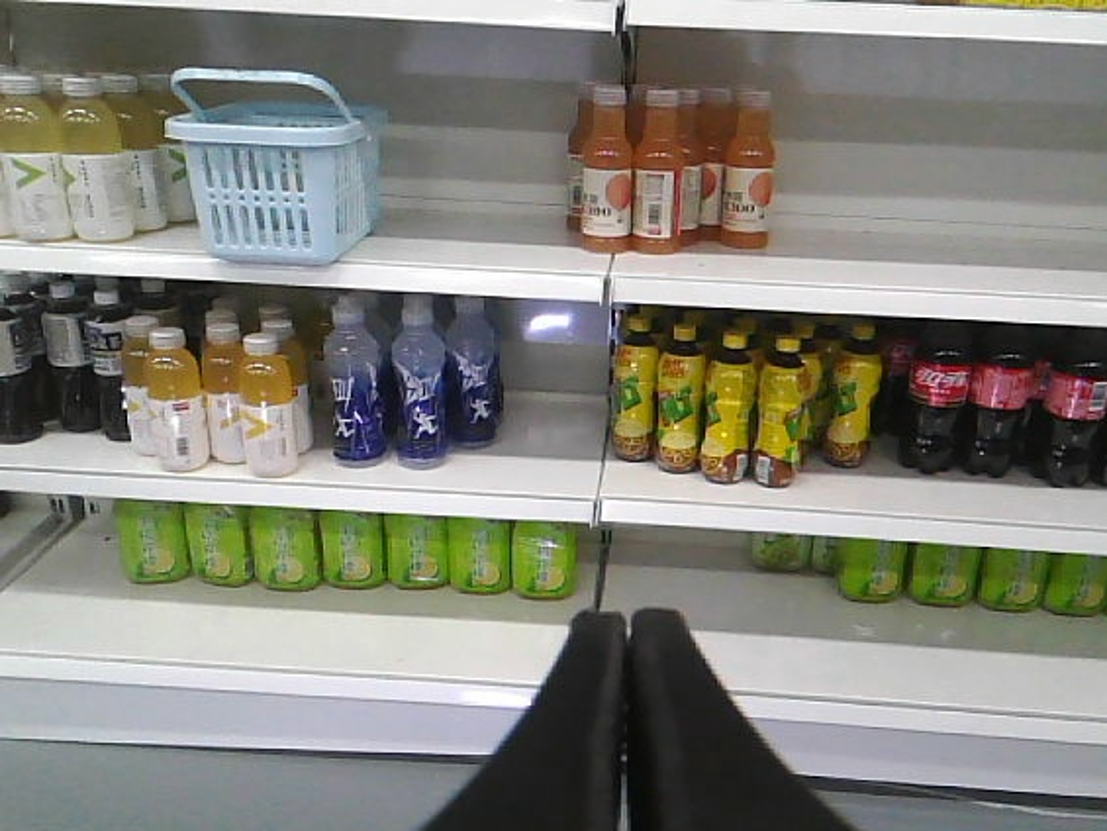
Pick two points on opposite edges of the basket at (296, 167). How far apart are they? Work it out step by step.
Actual size ~ 24.2 cm
Edge pixels: (187, 164), (379, 171)
Apparent size = sqrt((379 - 187)**2 + (171 - 164)**2) = 192 px
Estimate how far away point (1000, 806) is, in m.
1.352
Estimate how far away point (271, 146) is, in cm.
104.2
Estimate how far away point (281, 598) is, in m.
1.465
